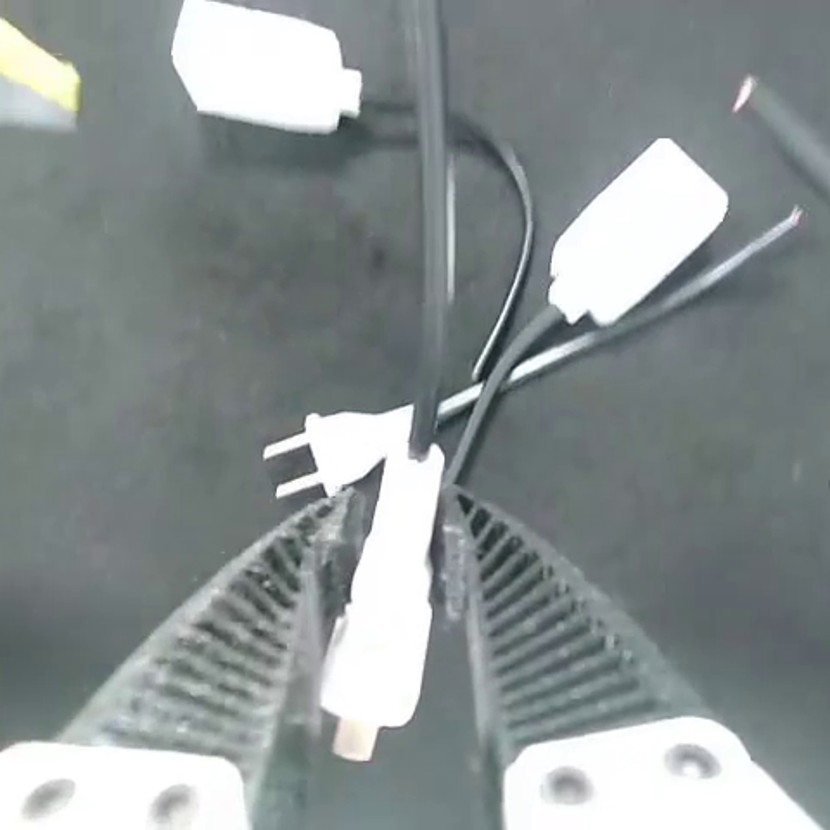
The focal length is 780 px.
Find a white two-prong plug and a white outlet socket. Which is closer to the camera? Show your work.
White two-prong plug: pixel (381, 597), depth ≈ 11.9 cm
White outlet socket: pixel (640, 230), depth ≈ 23.9 cm
Compare the depths: 11.9 < 23.9
Closer to the camera: white two-prong plug
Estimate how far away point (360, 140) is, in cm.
26.3
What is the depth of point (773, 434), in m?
0.251
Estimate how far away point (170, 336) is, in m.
0.253
